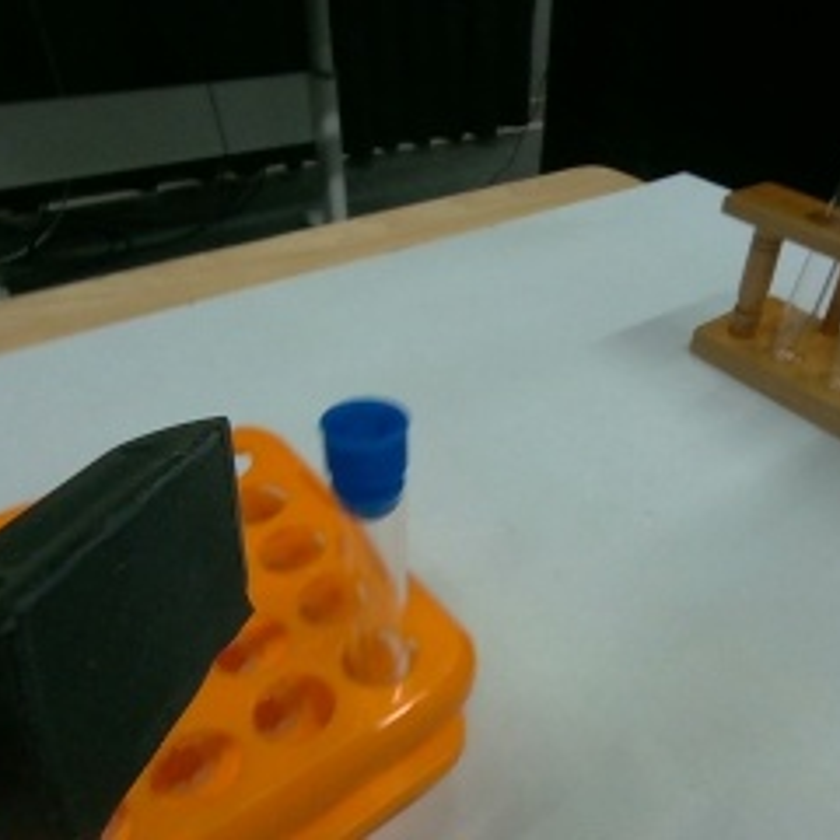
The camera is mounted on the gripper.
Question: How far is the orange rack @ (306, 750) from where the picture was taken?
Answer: 16.2 cm.

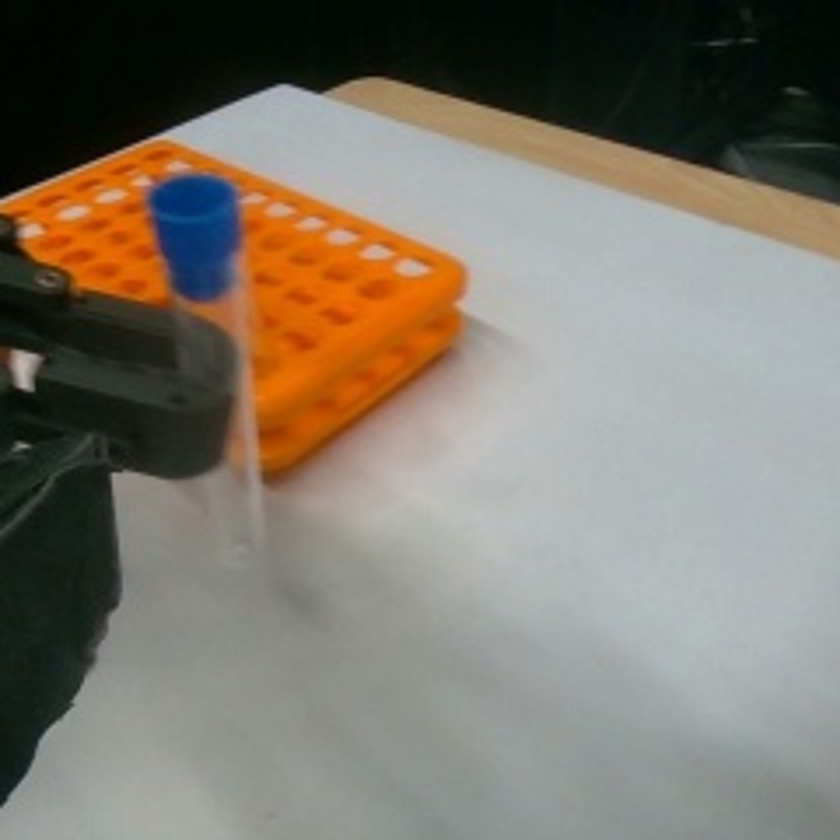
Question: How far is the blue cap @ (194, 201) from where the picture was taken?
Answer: 13.6 cm.

